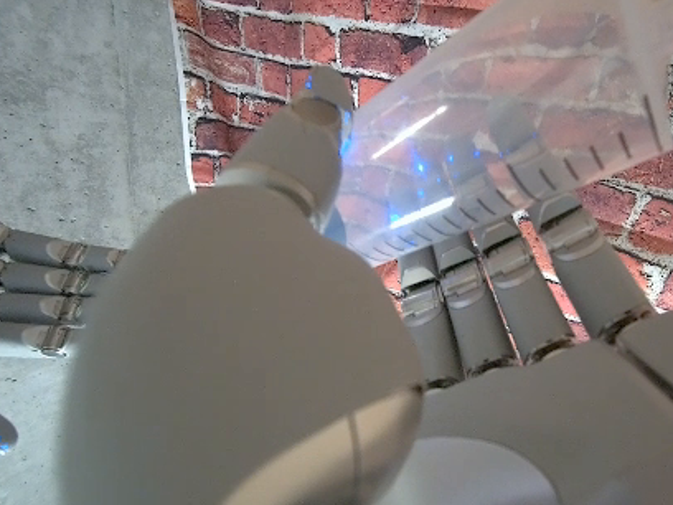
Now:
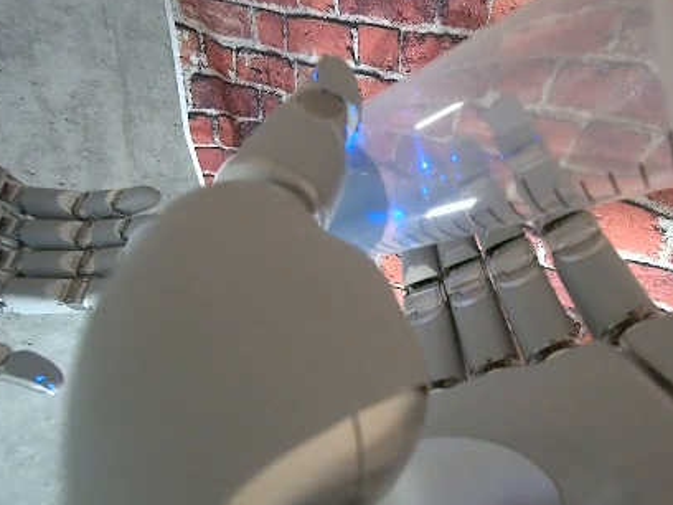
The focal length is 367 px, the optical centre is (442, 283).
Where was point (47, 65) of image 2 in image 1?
[57, 109]
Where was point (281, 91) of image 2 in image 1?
hidden
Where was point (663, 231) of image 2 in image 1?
[648, 276]
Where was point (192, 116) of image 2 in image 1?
[194, 157]
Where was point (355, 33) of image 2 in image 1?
[355, 84]
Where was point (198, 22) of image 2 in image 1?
[206, 70]
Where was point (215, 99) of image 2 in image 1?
[218, 142]
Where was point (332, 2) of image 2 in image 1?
[334, 56]
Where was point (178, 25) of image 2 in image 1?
[187, 73]
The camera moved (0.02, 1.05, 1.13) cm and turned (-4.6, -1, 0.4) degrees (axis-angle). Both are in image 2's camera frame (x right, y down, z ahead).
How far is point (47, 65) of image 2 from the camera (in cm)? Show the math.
In image 1: (57, 109)
Lens distortion: small, but non-square pixels can throw off triangulation
Depth by eye ≈ 61.3 cm
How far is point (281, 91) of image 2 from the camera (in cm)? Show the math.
In image 1: hidden, so can't triangulate
Depth by eye ≈ 77.1 cm
